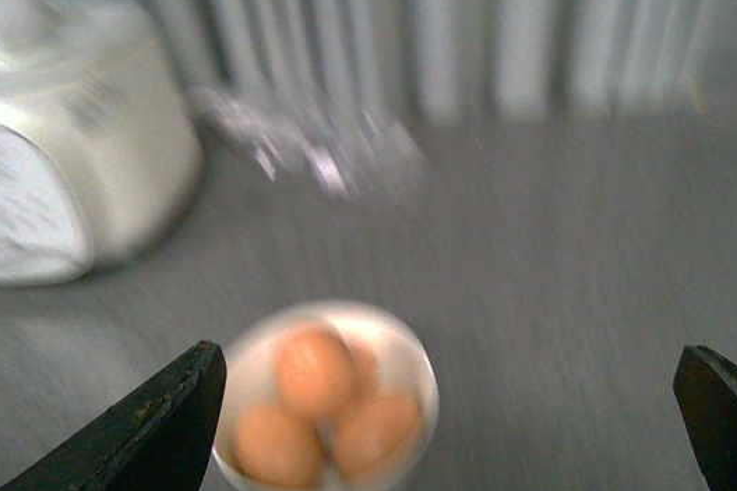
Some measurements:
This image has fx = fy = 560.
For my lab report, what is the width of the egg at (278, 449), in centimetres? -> Approximately 4.4 centimetres
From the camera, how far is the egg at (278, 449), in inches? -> Approximately 10.6 inches
